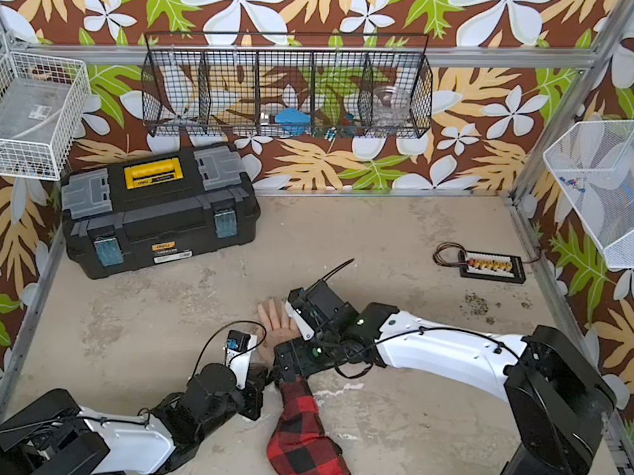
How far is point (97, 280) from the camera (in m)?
1.063
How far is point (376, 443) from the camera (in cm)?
84.2
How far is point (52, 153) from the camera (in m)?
0.785
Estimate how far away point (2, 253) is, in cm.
95.6
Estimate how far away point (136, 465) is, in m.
0.584
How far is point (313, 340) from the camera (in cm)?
77.9
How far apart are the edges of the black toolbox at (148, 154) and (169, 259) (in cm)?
24.4
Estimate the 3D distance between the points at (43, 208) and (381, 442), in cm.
91.6
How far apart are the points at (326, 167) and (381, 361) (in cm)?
67.8
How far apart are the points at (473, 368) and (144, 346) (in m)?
0.677
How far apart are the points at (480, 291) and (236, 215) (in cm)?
57.1
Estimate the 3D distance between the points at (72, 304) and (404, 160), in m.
0.869
